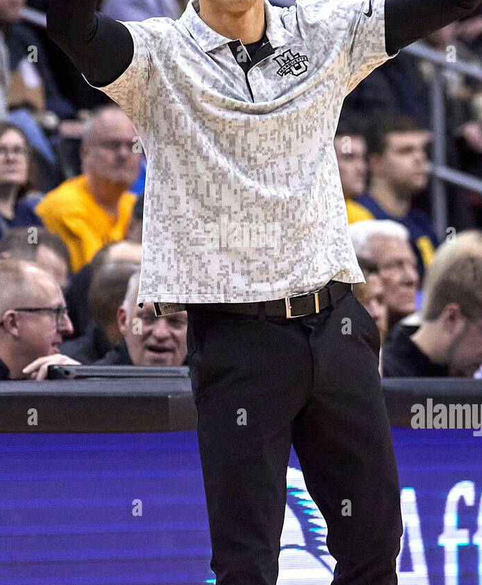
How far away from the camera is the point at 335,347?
6.75 meters

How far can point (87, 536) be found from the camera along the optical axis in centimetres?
866

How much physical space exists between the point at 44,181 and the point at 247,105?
9.52m

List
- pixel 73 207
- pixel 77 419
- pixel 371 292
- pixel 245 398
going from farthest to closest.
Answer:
pixel 73 207, pixel 371 292, pixel 77 419, pixel 245 398

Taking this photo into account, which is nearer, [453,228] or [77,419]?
[77,419]

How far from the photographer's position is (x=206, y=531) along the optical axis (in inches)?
347

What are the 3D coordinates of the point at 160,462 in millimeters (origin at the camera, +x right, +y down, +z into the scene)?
(-218, 461, 8824)

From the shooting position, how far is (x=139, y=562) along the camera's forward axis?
875 centimetres

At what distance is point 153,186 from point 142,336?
412 cm

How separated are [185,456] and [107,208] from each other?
6.30 metres

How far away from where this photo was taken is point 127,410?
8.70 metres

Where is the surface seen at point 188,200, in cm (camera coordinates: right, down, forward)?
(-11, -19, 677)

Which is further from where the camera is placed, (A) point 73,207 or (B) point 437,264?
(A) point 73,207

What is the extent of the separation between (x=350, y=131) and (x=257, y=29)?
8.78 meters

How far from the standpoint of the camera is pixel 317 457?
685cm

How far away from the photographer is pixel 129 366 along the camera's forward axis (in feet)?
31.1

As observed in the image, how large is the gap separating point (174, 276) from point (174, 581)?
2209 millimetres

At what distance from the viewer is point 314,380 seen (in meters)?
6.69

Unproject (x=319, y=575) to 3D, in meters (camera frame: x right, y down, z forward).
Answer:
(0.21, 0.77, 8.87)

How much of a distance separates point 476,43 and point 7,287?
32.8 feet

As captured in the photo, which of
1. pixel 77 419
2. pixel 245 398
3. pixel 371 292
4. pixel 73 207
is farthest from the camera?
pixel 73 207

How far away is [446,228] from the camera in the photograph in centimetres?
1750

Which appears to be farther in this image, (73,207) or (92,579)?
(73,207)
